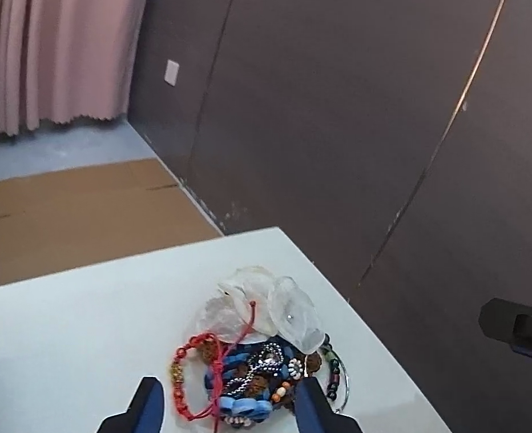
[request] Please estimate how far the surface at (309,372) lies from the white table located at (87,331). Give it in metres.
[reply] 0.160 meters
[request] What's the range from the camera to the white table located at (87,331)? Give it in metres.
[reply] 0.211 meters
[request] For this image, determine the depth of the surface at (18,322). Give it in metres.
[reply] 0.195 meters
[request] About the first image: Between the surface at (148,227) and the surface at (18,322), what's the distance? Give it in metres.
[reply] 0.850 meters
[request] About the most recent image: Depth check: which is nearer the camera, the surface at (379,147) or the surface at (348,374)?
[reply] The surface at (348,374)
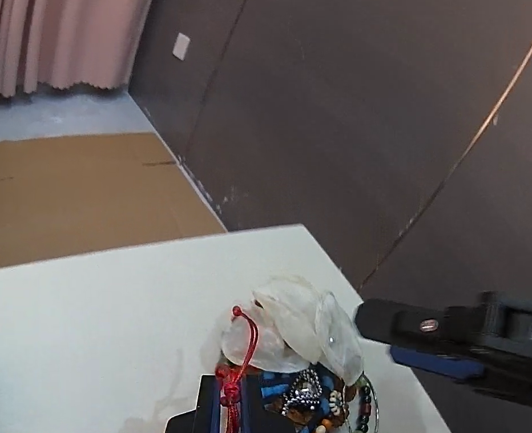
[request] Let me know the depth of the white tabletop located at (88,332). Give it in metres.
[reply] 0.172 meters
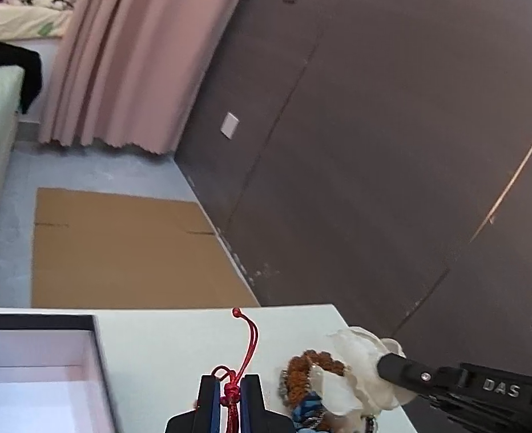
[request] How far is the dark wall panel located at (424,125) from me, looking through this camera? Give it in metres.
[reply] 0.746 meters
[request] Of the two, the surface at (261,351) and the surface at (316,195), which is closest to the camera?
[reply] The surface at (261,351)
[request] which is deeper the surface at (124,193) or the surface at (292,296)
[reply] The surface at (124,193)
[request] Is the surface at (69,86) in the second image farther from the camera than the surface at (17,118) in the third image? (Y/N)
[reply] Y
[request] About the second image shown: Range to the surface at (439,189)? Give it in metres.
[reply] 0.564 meters
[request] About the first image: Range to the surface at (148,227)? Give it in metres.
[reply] 1.025 meters
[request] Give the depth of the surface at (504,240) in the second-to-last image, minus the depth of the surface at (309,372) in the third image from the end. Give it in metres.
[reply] 0.250 meters
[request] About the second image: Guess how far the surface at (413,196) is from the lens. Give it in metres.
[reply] 0.601 meters
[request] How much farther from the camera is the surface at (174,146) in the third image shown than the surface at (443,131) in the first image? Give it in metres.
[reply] 1.204 meters
